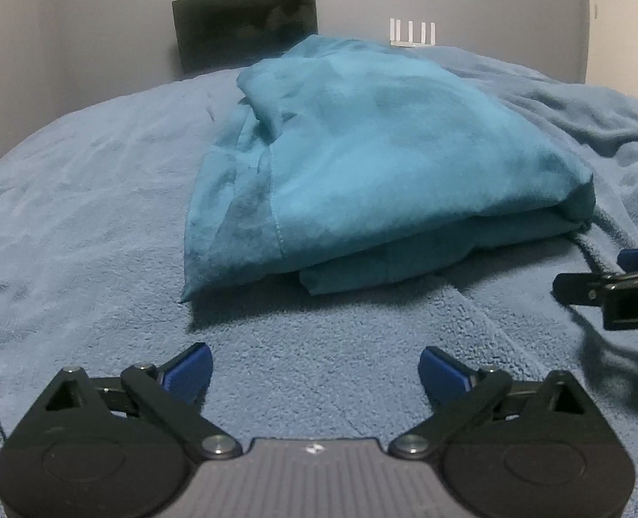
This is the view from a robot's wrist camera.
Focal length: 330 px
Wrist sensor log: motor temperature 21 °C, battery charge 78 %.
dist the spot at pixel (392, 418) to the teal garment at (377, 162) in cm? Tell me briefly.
Around 12.8 cm.

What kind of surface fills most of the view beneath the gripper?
A soft, fuzzy blue blanket

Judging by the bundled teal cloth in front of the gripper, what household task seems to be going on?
Folding

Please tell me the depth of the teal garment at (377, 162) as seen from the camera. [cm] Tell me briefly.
Approximately 17.0 cm.

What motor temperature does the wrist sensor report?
The motor temperature is 21 °C.

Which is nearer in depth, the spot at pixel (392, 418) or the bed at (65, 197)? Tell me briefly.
The spot at pixel (392, 418) is nearer.

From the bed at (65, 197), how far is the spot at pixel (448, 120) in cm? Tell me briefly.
Approximately 37.8 cm.

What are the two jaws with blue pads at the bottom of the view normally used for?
Gripping and picking things up

